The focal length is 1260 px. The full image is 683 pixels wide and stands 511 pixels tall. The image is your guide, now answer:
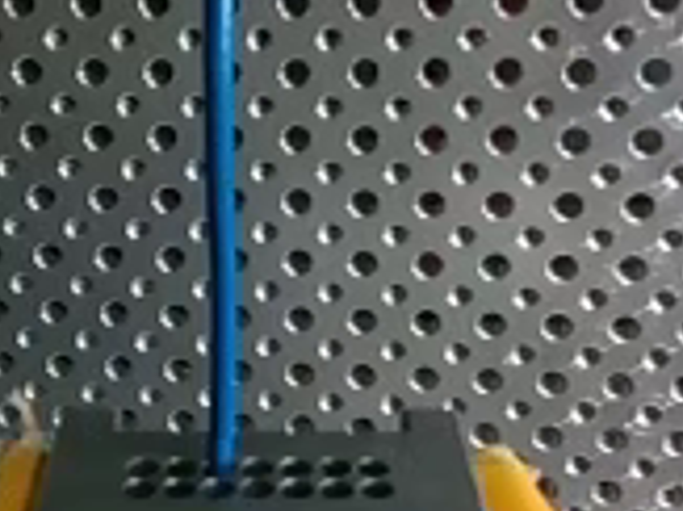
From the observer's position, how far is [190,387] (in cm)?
41.2

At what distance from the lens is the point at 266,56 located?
1.201ft

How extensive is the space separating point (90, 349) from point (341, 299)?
0.280 ft

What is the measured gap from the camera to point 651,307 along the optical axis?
0.393 meters

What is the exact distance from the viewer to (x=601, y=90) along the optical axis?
1.199ft

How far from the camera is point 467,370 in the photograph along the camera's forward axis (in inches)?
15.92

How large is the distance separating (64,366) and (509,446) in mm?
149

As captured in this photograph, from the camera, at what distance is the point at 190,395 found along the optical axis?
1.356 ft

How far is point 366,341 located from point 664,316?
0.297ft

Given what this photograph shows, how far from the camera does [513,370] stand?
403 mm

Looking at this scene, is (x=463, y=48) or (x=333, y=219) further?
(x=333, y=219)

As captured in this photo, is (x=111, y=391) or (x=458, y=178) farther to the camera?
(x=111, y=391)

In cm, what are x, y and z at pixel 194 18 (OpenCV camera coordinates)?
(-4.2, -6.8, 36.1)

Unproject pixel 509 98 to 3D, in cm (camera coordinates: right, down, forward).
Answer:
(4.8, -4.5, 36.8)

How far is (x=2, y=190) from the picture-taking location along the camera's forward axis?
38.8cm

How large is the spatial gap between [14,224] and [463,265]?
14.2 cm

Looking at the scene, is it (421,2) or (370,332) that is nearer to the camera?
(421,2)
